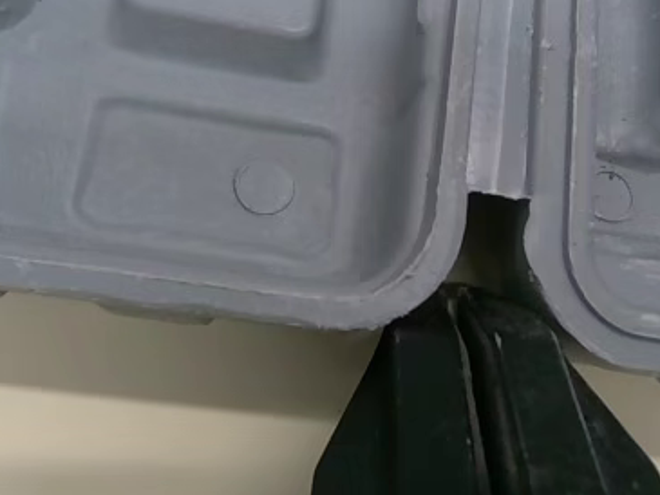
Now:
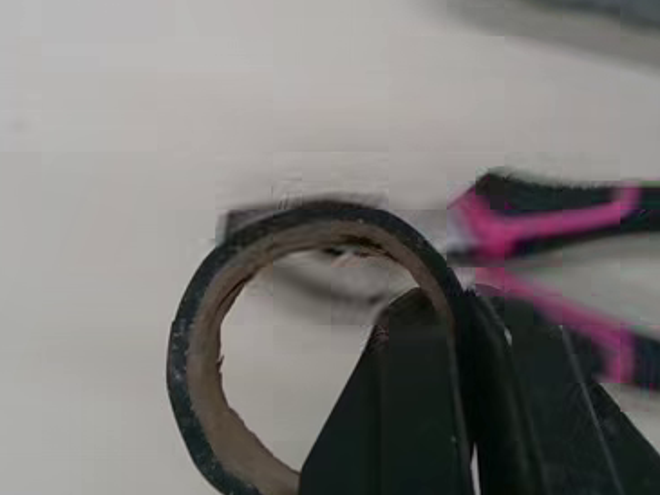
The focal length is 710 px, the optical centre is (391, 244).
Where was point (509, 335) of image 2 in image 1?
on the gripper
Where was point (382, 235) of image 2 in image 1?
moved
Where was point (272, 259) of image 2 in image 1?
moved
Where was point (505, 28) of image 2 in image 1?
out of view
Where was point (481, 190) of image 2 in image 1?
out of view
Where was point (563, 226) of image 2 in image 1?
out of view
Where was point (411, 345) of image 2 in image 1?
on the gripper
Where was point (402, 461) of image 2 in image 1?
on the gripper
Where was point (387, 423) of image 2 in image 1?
on the gripper
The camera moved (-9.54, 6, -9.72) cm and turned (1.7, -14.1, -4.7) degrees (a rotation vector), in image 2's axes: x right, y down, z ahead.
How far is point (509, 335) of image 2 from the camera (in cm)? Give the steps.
Same point in image 1: it moves with the camera, so can't triangulate
Estimated depth ≈ 7.6 cm
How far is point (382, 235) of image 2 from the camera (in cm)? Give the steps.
Same point in image 1: it moved, so can't triangulate
Estimated depth ≈ 8.8 cm
